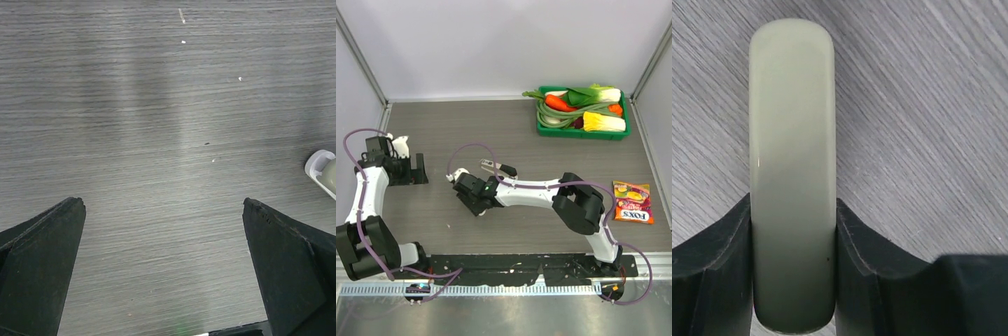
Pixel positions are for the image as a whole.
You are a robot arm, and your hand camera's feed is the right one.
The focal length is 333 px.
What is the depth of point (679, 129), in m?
0.152
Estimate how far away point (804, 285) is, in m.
0.104
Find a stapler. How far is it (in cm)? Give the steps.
Pixel: (791, 171)
Opposite edges: (792, 19), (792, 333)
Span in the image = 333 − 19 = 314 px
Actual span ≈ 9.9 cm
Depth = focal length × actual span / span in the image = 333 × 9.9 / 314 = 10.5 cm
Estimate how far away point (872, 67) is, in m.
0.143
